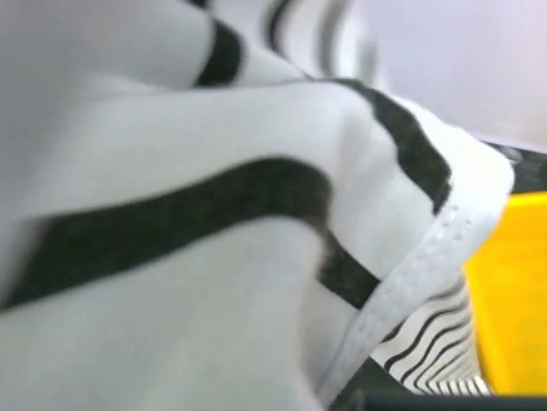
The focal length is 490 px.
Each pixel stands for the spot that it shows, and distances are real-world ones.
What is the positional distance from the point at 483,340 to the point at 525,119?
0.981 feet

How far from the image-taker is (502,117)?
57.3 cm

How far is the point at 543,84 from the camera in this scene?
52.1 centimetres

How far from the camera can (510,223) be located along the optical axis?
484 millimetres

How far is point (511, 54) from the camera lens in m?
0.511

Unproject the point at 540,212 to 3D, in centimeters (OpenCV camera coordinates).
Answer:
(26.8, 0.6, 47.3)

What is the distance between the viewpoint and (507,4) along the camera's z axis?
1.560 ft

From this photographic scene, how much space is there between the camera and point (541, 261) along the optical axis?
0.487 m

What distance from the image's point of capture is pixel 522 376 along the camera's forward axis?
419mm

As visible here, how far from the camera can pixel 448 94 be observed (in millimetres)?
580

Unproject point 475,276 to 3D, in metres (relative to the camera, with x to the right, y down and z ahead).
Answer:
(0.208, 0.073, 0.487)

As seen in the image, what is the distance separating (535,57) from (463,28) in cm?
8.0

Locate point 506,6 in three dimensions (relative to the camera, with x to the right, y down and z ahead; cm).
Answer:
(22.8, -19.4, 47.8)

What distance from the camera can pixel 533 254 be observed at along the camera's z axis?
0.492 meters

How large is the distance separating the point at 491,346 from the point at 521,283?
4.76 inches
